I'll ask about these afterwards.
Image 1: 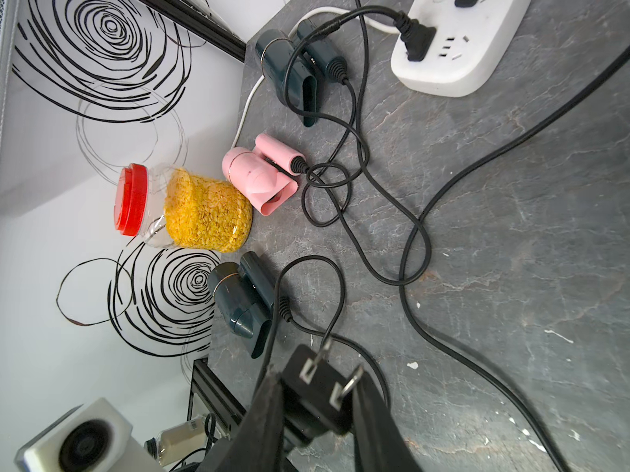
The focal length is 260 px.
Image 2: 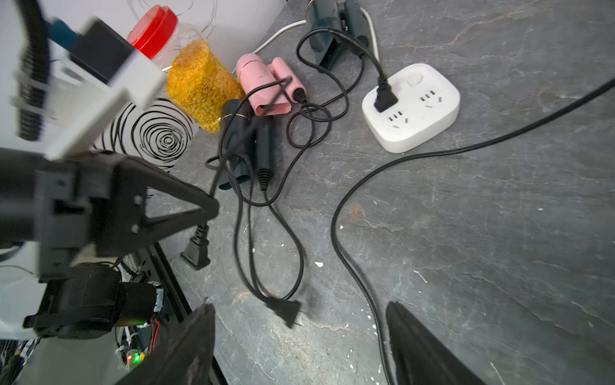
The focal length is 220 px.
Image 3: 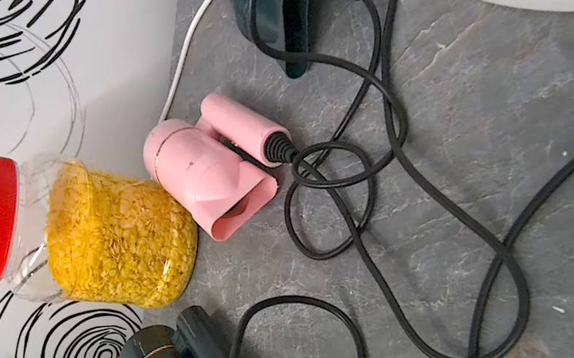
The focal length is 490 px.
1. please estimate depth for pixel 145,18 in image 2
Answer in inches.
approximately 14.9 inches
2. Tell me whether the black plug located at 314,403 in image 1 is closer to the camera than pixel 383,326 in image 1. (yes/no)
yes
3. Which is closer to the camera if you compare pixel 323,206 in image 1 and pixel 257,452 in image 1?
pixel 257,452 in image 1
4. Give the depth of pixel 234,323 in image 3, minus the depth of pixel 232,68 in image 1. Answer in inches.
-8.9 inches
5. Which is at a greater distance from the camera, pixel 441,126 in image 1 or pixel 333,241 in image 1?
pixel 333,241 in image 1
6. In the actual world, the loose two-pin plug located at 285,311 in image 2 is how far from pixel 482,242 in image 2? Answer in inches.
approximately 9.1 inches
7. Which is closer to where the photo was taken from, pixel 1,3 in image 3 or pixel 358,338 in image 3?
pixel 358,338 in image 3
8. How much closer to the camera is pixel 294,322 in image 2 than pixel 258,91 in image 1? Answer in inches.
11.0 inches
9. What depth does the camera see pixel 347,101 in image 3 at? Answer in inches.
approximately 15.1 inches
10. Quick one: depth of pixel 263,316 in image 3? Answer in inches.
approximately 16.2 inches
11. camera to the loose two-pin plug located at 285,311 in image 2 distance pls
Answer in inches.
approximately 10.8 inches
